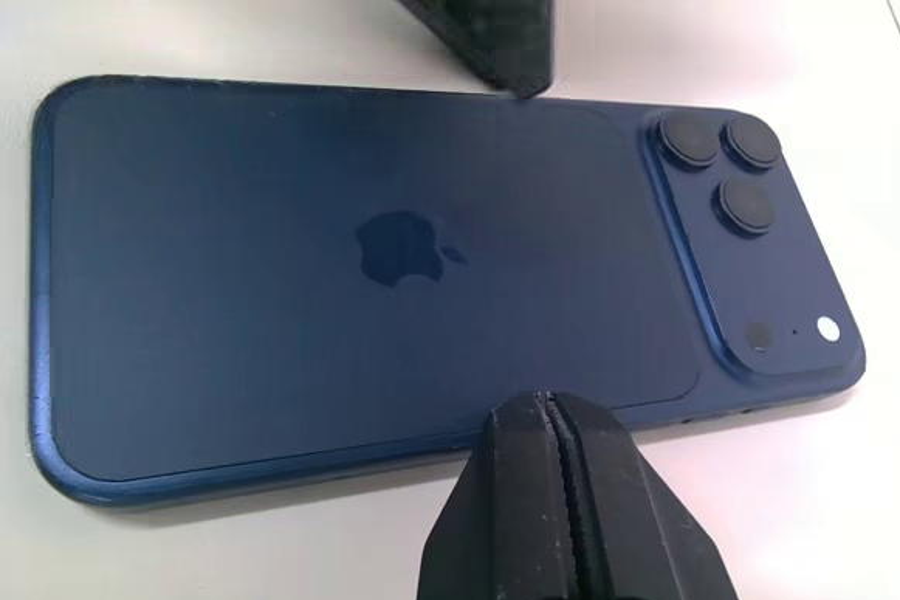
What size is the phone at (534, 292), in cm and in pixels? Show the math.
Physical span: about 16.2 cm
Endpoints: (31, 292), (841, 292)
Span in pixels = 841 - 31 = 810 px
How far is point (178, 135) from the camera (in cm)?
10.4
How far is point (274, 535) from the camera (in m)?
0.10
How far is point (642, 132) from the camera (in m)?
0.14
